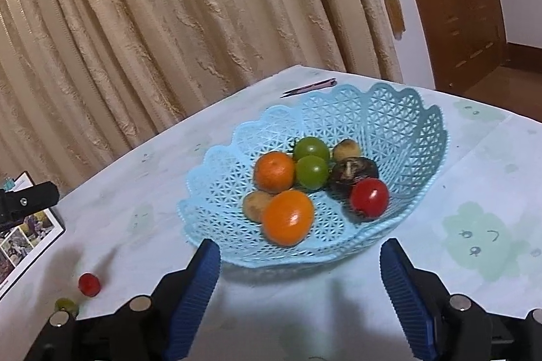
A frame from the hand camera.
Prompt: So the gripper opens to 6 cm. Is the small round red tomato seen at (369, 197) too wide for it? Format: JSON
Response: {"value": false}

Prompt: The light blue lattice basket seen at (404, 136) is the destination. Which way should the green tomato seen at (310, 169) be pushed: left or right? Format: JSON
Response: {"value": "right"}

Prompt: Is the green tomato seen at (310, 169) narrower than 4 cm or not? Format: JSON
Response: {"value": true}

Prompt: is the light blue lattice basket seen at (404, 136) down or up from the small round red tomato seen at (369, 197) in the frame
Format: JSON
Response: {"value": "up"}

